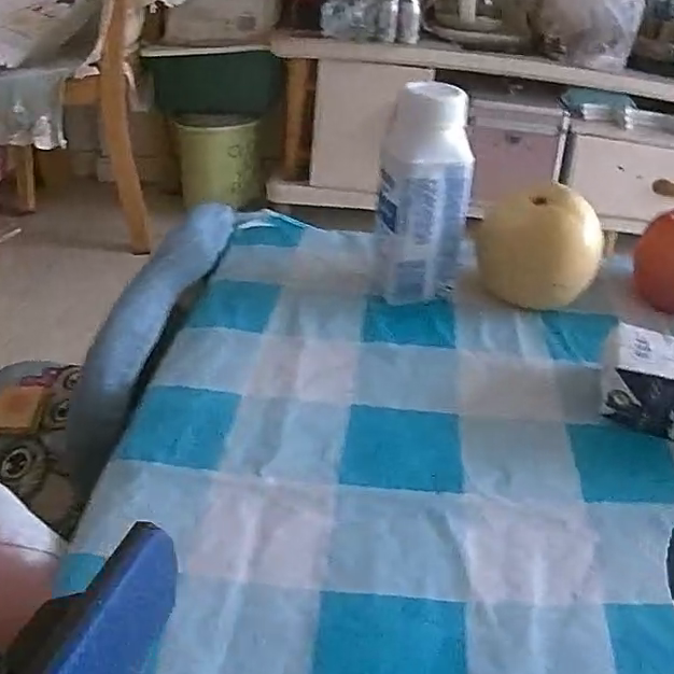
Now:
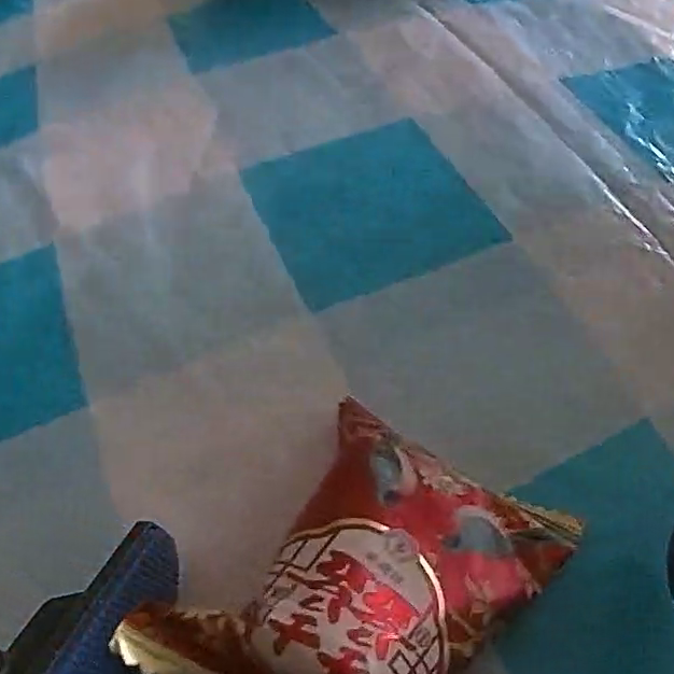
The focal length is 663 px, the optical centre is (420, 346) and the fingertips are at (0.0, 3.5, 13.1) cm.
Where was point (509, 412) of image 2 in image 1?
out of view
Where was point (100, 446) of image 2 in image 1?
out of view
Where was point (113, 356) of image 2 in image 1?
out of view
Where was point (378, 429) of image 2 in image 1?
out of view
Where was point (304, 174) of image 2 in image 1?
[644, 623]
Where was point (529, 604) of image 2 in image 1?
out of view
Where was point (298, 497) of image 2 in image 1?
out of view
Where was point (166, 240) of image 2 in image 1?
[546, 639]
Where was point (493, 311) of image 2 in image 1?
out of view
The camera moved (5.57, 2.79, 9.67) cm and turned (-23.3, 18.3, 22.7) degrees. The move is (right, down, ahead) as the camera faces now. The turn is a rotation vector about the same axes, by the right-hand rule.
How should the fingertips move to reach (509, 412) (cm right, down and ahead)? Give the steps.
In image 1: out of view, so can't triangulate
Depth ≈ 13.9 cm
Right of the camera = (x − centre x) × depth ÷ focal length = (509 − 420) × 13.9 ÷ 663 = 1.9 cm
Down from the camera = (y − centre y) × depth ÷ focal length = (412 − 346) × 13.9 ÷ 663 = 1.4 cm
From the fingertips = (right, down, depth) − fingertips = (1.9, 1.4, 13.9) − (0.0, 3.5, 13.1) = (1.9, -2.1, 0.8) cm
Between the fingers? maybe
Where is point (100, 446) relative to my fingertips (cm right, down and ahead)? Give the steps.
In image 1: out of view, so can't triangulate
Depth ≈ 12.9 cm
Right of the camera ≈ -6.9 cm
Down from the camera ≈ 2.1 cm
From the fingertips = (right, down, depth) − fingertips = (-6.9, 2.1, 12.9) − (0.0, 3.5, 13.1) = (-6.9, -1.4, -0.2) cm
Between the fingers? no
